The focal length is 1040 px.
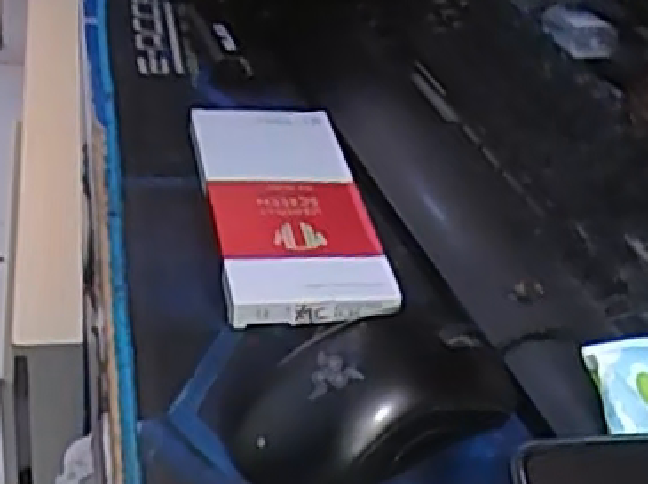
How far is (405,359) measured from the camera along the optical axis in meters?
0.436

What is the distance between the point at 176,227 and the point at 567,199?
0.215 metres

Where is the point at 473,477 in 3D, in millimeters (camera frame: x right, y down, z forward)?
(62, 98, 427)

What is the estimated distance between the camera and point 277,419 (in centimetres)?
41.9

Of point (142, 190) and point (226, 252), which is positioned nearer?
point (226, 252)

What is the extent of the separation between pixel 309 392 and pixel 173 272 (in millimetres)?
143

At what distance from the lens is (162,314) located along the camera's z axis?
0.503m

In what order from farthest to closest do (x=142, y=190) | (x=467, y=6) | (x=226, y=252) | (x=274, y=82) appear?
(x=467, y=6) > (x=274, y=82) > (x=142, y=190) > (x=226, y=252)

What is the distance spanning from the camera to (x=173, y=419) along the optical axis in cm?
43.9

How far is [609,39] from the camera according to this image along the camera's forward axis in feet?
2.554

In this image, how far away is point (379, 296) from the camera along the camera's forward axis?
50.1 cm

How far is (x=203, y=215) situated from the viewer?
56.2cm

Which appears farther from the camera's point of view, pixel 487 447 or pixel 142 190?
pixel 142 190

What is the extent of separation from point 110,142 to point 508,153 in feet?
0.771

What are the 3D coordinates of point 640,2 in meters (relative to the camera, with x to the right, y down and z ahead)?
(0.270, -0.205, 0.875)

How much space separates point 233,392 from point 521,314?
0.460 feet

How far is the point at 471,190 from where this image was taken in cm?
57.9

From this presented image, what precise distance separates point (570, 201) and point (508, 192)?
0.035m

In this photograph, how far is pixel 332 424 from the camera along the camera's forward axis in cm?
41.8

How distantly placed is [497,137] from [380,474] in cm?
27.4

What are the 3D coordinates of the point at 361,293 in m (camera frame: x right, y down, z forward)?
(0.018, 0.025, 0.504)

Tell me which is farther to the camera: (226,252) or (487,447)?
(226,252)

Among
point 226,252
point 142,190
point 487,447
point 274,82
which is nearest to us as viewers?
point 487,447
